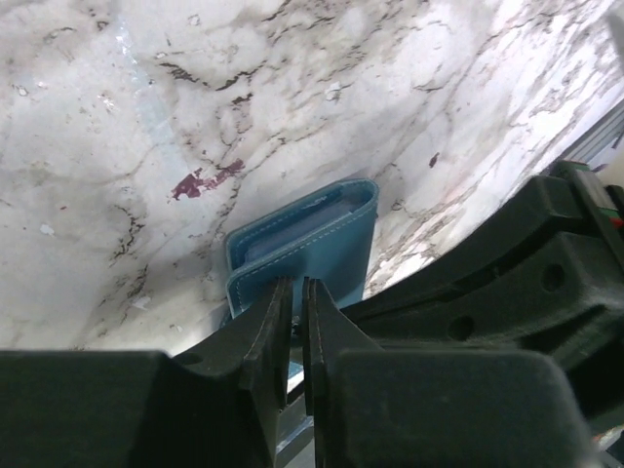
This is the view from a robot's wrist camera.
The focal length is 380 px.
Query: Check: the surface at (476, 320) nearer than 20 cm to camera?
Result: Yes.
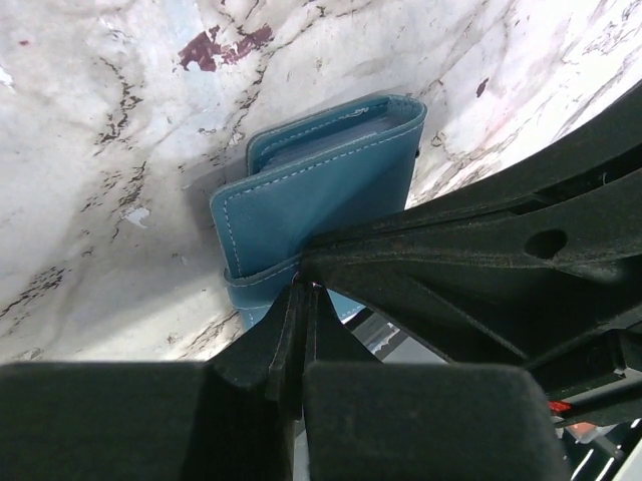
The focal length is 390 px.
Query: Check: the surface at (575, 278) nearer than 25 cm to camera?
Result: Yes.
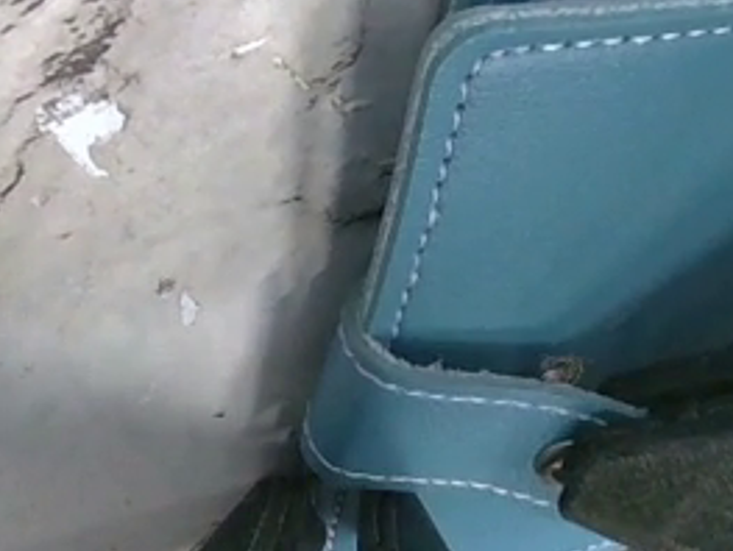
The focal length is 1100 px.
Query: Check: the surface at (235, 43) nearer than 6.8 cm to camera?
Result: No.
